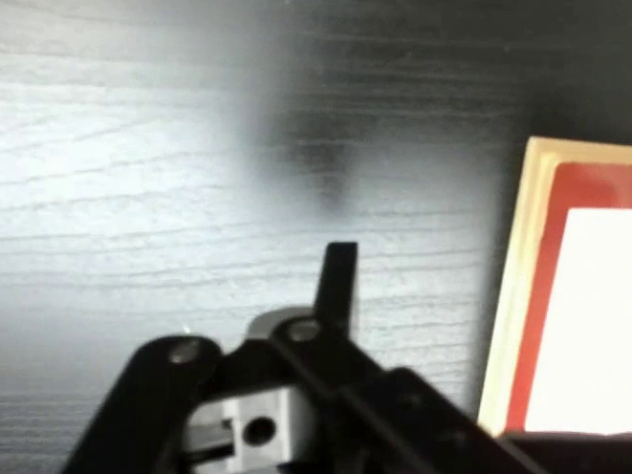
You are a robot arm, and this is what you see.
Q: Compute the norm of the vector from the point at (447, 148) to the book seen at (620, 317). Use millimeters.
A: I'd say 73 mm.
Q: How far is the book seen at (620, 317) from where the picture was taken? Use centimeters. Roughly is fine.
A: 20 cm from the camera.
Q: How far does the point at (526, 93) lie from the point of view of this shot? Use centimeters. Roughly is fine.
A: The depth is 18 cm.
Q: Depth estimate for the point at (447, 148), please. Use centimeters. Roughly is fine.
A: I'd say 18 cm.
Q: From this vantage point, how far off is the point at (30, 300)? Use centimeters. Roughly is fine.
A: The camera is 20 cm from the point at (30, 300).
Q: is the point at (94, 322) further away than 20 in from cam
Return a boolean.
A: False
